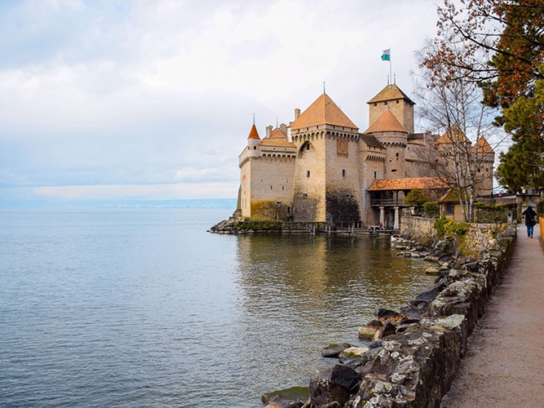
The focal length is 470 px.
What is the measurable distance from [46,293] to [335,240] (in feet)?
89.3

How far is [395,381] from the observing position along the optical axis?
4362 millimetres

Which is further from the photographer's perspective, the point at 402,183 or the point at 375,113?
the point at 375,113

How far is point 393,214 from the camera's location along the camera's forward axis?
176 feet

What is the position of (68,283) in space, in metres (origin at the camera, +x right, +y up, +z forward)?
(-9.64, -3.78, 22.48)

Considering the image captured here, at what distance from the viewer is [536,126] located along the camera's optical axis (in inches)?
408

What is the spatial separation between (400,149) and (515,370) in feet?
170

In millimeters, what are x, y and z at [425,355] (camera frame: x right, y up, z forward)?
(1565, -1543, 4774)

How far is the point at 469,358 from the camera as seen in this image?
6.04m

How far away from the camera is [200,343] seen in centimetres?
1200

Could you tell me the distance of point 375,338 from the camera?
11.0 meters

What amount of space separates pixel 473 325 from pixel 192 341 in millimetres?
7313

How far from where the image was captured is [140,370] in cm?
1017

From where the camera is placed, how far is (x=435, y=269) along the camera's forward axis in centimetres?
2145

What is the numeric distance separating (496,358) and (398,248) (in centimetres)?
2803

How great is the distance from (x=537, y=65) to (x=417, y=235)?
89.5 ft

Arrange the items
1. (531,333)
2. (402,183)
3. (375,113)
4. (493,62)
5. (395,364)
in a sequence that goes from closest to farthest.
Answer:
(395,364), (531,333), (493,62), (402,183), (375,113)

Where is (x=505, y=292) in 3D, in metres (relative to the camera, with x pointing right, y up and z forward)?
(4.94, -1.87, 9.89)

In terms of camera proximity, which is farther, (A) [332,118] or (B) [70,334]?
(A) [332,118]

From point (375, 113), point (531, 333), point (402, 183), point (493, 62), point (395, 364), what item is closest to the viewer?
point (395, 364)

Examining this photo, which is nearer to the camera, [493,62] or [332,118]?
[493,62]

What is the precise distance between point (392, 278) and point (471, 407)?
15870 mm

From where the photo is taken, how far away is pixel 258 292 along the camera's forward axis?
60.2 feet
